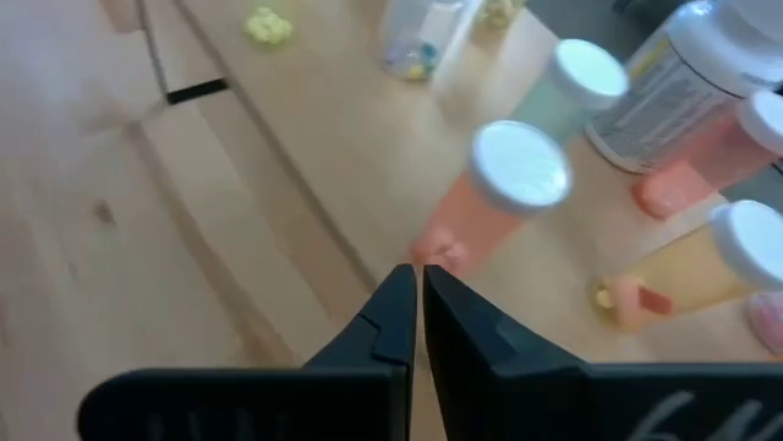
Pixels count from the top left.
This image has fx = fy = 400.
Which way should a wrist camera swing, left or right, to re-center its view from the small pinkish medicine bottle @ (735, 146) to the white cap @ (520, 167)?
Left
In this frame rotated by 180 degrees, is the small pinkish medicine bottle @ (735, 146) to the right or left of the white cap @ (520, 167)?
Left
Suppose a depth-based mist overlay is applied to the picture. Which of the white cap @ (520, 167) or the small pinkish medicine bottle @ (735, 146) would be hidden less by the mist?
The white cap
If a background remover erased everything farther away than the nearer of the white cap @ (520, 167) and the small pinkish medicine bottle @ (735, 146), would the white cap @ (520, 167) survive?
Yes
